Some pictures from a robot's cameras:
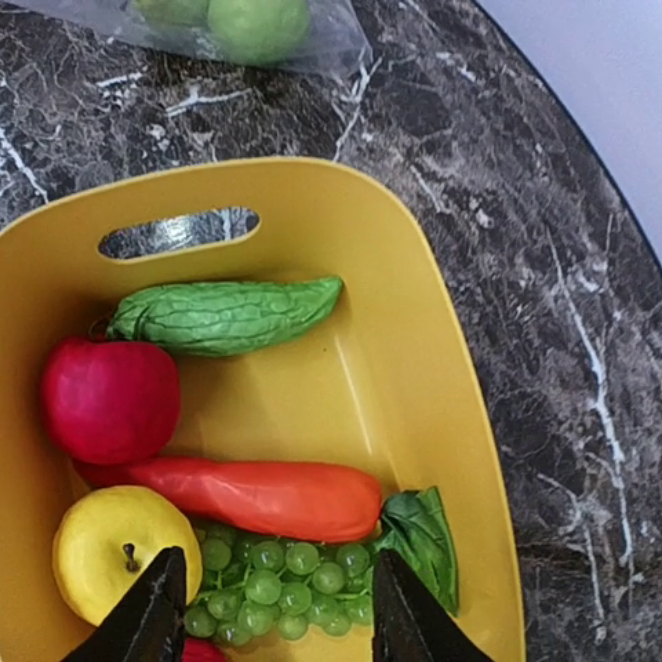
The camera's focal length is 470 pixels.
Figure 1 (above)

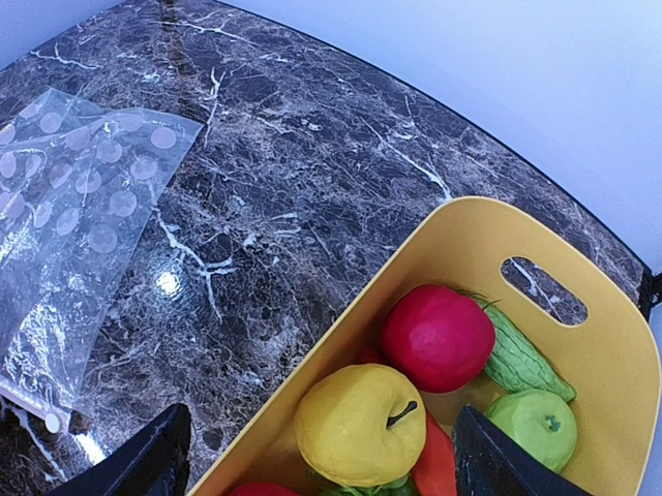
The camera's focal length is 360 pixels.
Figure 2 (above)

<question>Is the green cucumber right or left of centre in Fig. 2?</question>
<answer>right</answer>
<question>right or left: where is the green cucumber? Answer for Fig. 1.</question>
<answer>left</answer>
